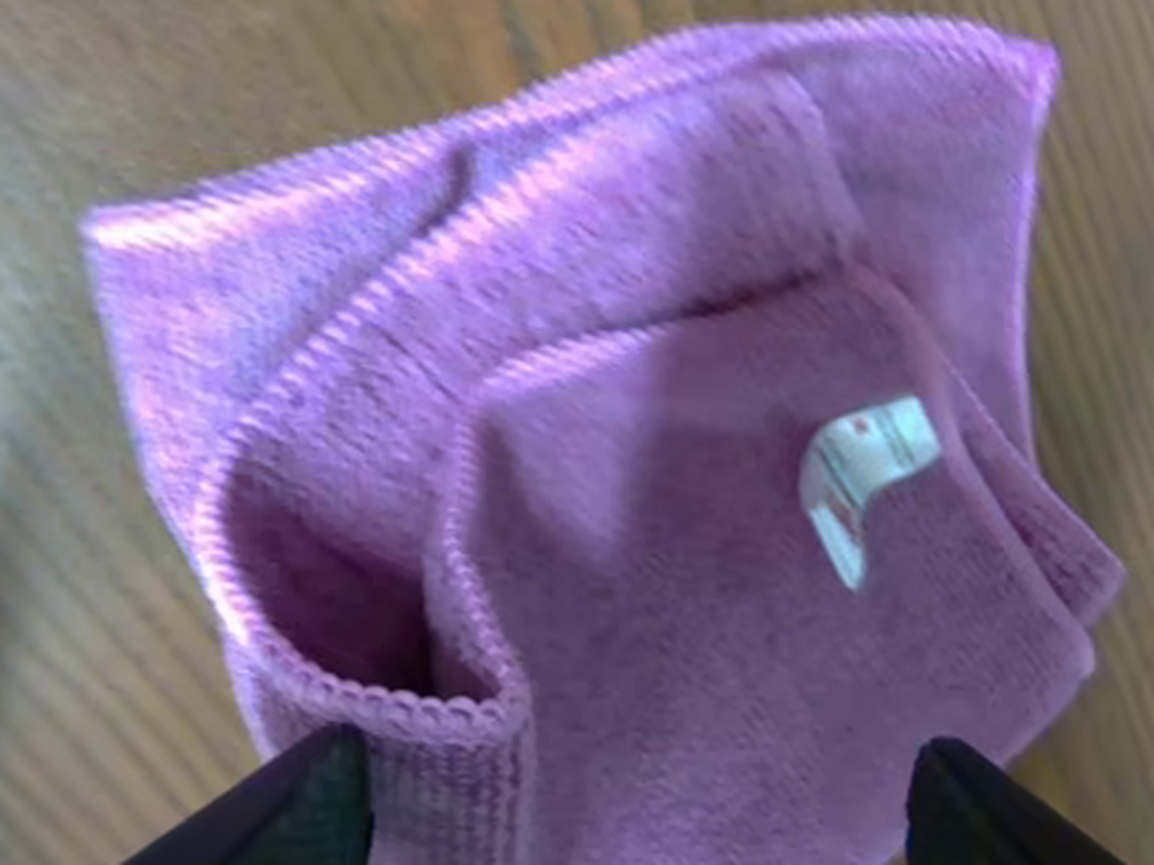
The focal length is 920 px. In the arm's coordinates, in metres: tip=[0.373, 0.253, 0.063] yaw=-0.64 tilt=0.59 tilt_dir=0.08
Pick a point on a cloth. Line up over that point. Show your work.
Cloth: at (502, 332)
Spot straight below the gripper: (450, 654)
Error right in the picture ≈ 0.007 m
Error up in the picture ≈ 0.054 m
Picture right, in the arm's axes = (cos(yaw), sin(yaw)) = (cos(-0.64), sin(-0.64)) = (0.802, -0.597)
Picture up, in the arm's axes = (-sin(yaw), cos(yaw)) = (0.597, 0.802)
Move = error right × picture right + error up × picture up = 0.007 × (0.802, -0.597) + 0.054 × (0.597, 0.802) = (0.038, 0.039) m
Target = tip + move = (0.373, 0.253) + (0.038, 0.039) = (0.411, 0.292) m
Distance to move = √(0.038² + 0.039²) = 0.054 m
Lined up to begin with (within 0.02 m)? 0.054 ≥ 0.02, so no
